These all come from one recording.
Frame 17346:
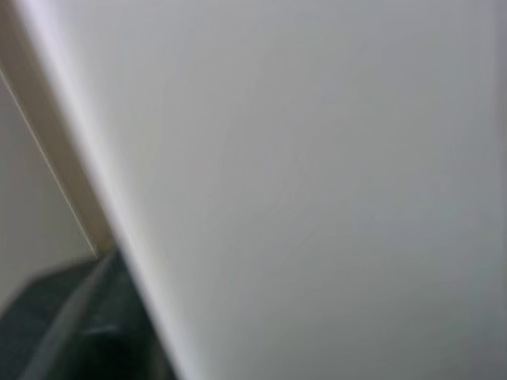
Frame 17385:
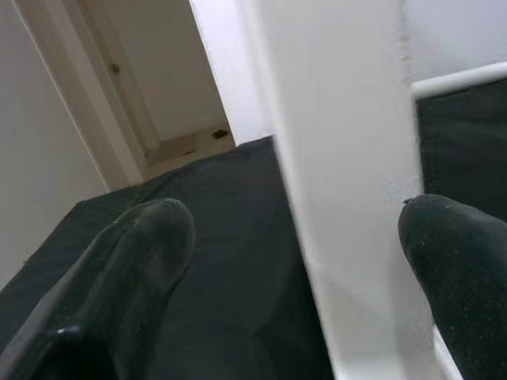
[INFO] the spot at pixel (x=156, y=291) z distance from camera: 7.6 cm.
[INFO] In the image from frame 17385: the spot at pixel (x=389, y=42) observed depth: 9.2 cm.
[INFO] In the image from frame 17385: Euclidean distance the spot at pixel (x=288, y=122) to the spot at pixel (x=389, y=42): 3.2 cm.
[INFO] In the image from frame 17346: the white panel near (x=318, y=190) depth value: 5.6 cm.
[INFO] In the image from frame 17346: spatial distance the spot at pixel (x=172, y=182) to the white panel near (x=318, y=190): 2.2 cm.
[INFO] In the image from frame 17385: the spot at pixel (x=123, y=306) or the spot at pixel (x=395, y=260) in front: The spot at pixel (x=123, y=306).
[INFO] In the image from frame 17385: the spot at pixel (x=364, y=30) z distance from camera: 9.2 cm.
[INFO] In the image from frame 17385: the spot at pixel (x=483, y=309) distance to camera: 6.5 cm.
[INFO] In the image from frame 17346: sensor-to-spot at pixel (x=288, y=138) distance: 5.4 cm.
